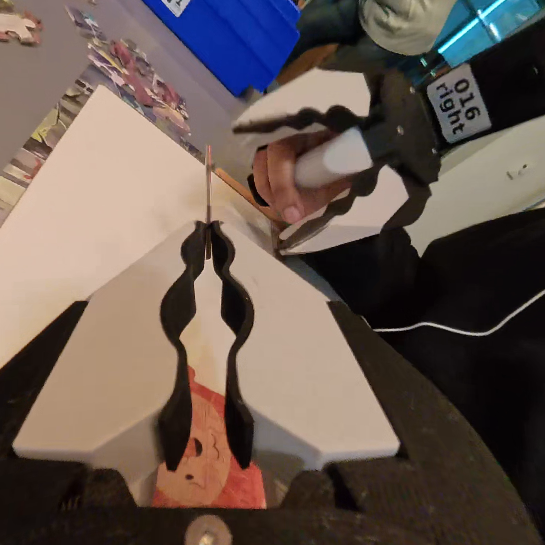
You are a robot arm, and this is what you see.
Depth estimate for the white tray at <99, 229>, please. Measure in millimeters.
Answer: Roughly 207 millimeters.
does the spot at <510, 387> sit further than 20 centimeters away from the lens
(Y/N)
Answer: Y.
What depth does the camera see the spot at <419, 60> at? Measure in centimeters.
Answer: Roughly 493.3 centimeters.
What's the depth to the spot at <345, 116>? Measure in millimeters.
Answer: Roughly 218 millimeters.
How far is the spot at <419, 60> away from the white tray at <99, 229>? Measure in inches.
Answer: Roughly 220.0 inches.
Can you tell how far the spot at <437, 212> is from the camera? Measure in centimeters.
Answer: Roughly 337.7 centimeters.
